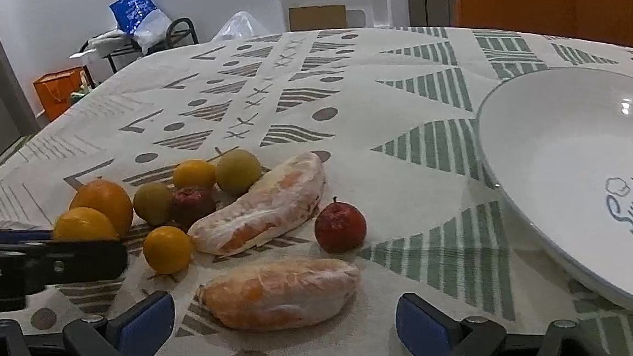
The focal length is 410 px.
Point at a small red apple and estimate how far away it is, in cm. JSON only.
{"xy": [341, 228], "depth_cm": 19.0}
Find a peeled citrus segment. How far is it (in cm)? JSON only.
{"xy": [261, 205], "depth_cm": 20.9}
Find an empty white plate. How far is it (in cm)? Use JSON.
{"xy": [600, 178], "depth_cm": 18.6}
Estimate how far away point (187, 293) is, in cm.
19.4
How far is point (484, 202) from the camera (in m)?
0.196
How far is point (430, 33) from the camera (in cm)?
40.2
